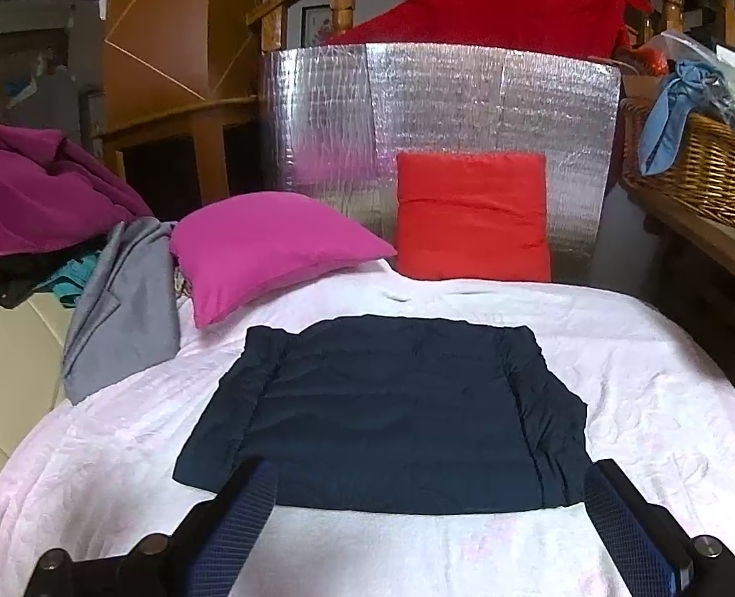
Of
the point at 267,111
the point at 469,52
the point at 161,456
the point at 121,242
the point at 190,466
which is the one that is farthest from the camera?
the point at 267,111

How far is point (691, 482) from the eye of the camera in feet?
1.203

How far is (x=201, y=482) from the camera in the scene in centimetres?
41.0

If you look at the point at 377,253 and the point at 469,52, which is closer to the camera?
the point at 377,253

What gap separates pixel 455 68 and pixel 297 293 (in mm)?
726

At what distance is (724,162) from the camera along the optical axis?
548mm

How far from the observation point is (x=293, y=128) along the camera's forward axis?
3.641 feet

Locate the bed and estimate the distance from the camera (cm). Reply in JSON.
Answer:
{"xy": [433, 594], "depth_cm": 31.5}

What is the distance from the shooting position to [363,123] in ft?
3.538

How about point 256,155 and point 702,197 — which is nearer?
point 702,197

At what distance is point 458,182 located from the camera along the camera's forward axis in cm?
103.1

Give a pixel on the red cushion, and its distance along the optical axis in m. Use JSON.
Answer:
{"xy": [473, 217], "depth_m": 0.989}

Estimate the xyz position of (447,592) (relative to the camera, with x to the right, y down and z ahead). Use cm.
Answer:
(6.9, 28.2, 31.5)

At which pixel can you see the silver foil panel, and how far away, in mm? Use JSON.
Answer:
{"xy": [440, 107], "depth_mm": 1022}

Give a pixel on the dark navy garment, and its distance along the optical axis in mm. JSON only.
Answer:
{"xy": [387, 414], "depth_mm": 460}

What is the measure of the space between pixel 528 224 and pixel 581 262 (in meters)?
0.299

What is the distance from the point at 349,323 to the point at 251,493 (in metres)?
0.528

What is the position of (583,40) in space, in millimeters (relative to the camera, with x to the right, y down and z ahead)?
(542, -725, 833)

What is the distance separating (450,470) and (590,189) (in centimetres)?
96.9

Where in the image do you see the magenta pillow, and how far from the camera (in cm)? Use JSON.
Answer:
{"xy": [270, 244], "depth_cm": 72.7}

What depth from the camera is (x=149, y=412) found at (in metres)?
0.572

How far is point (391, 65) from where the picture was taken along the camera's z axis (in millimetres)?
983
